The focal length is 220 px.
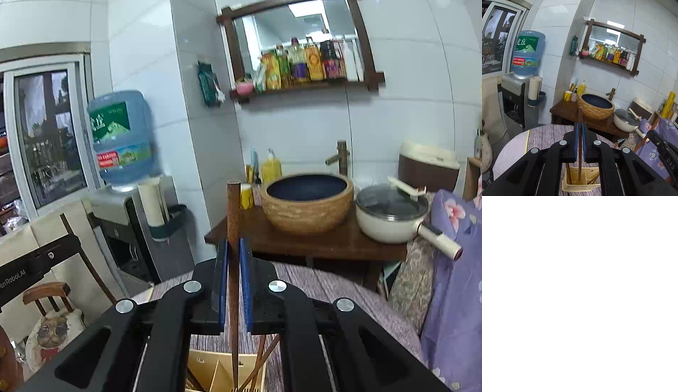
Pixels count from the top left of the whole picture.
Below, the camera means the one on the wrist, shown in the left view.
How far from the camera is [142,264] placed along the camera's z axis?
0.877 meters

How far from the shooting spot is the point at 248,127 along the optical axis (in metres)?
1.150

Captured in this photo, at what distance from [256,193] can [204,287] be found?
3.368 feet

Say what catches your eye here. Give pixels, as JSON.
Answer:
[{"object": "floral cloth", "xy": [476, 279]}]

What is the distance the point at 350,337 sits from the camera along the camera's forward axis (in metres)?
0.053

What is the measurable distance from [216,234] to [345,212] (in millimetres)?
530

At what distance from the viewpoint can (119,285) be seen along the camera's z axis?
3.360ft

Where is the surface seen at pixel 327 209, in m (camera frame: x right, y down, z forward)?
(0.292, 0.047, 0.705)

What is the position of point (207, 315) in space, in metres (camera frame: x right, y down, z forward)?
(-0.011, 0.042, 0.068)

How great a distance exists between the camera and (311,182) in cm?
99.5

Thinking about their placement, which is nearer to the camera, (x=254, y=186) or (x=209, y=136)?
(x=209, y=136)

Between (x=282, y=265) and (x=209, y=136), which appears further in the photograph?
(x=209, y=136)

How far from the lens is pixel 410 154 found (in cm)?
67.3

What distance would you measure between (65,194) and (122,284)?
57.2 cm

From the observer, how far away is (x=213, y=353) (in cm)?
25.8

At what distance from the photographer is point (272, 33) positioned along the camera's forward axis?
2.904 ft

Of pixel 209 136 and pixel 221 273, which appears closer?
pixel 221 273

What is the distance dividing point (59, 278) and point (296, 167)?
1.310 m
